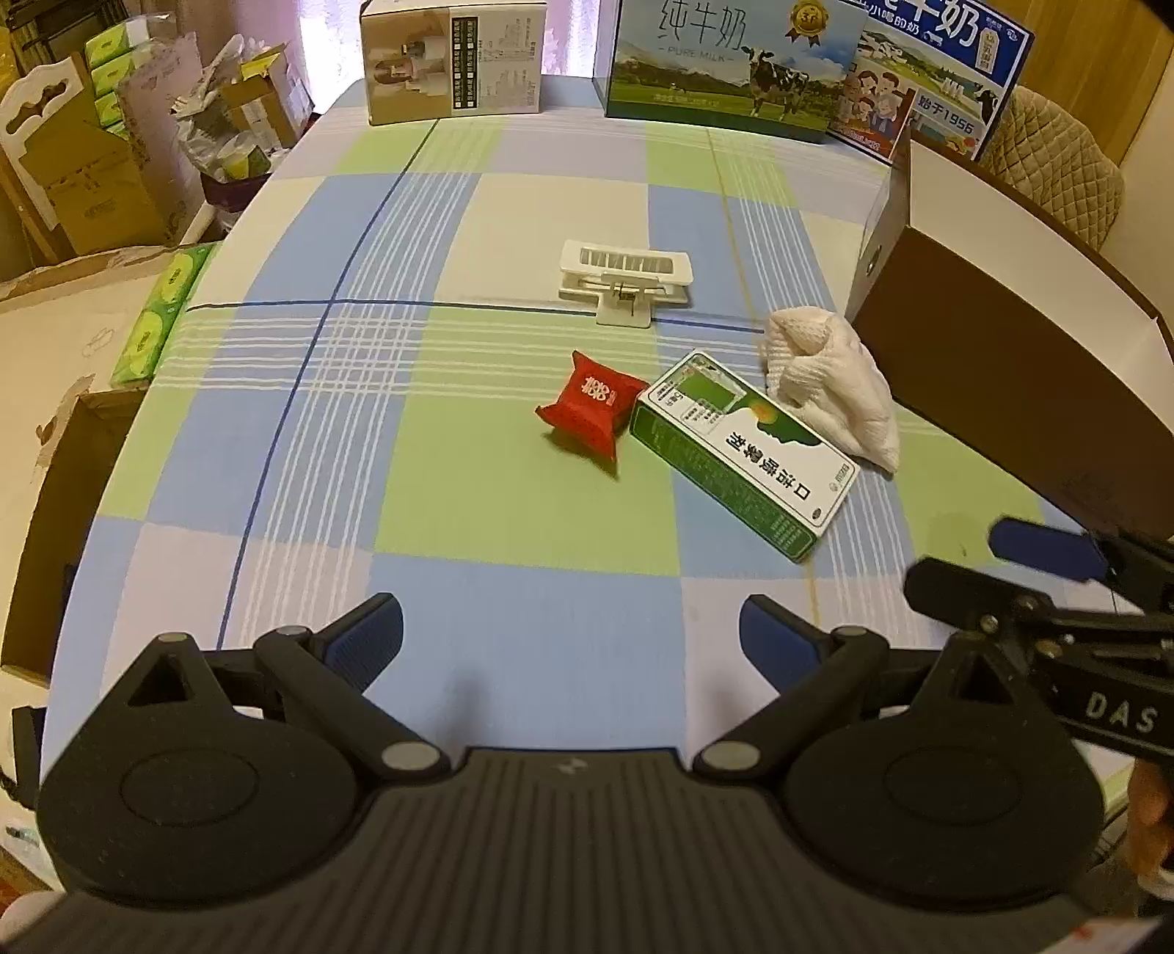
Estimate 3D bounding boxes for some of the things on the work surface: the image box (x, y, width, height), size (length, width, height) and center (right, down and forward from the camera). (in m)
- green and white box: [630, 351, 229, 210], [0.111, 0.057, 0.030], [0.080, -0.011, 0.275] m
- red candy packet: [536, 351, 112, 109], [0.049, 0.041, 0.023], [0.003, -0.036, 0.285] m

